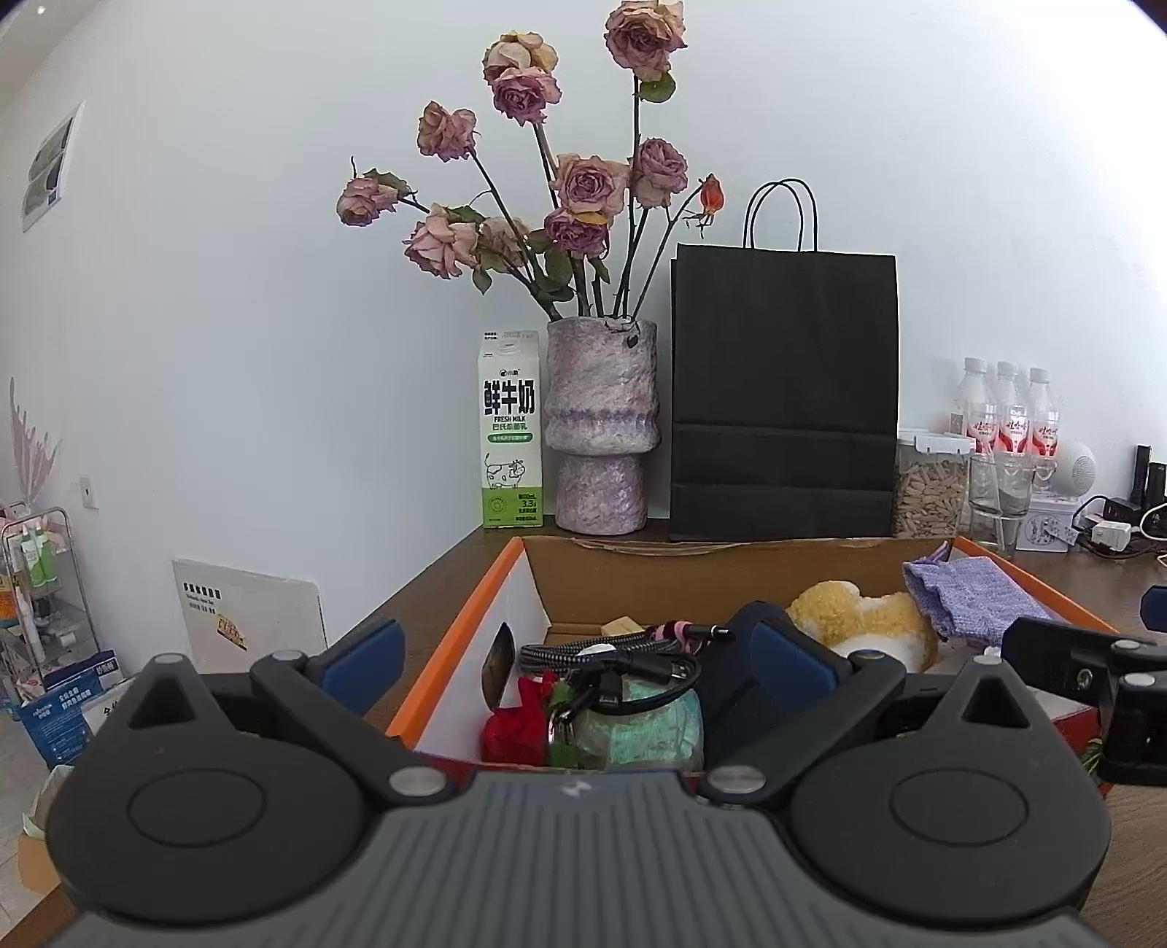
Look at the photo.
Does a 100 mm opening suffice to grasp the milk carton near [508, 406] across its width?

Yes.

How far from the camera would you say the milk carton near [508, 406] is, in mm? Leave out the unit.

619

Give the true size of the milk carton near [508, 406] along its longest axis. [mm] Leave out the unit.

231

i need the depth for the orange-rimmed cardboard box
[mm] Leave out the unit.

368

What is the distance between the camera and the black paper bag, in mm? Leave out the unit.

541

